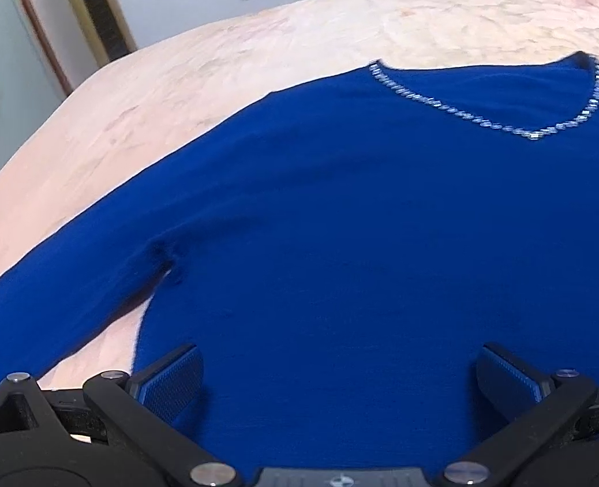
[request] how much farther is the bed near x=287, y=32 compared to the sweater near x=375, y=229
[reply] 29.7 cm
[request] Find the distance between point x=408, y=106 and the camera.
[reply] 28.0 cm
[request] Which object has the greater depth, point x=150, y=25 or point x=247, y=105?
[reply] point x=150, y=25
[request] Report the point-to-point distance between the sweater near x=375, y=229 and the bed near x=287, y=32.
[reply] 39.9 cm
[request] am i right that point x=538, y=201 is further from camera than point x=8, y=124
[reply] no
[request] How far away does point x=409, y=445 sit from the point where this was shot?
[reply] 13.2 cm
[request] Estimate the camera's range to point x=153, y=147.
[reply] 36.3 cm
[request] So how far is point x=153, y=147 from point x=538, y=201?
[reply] 30.9 cm
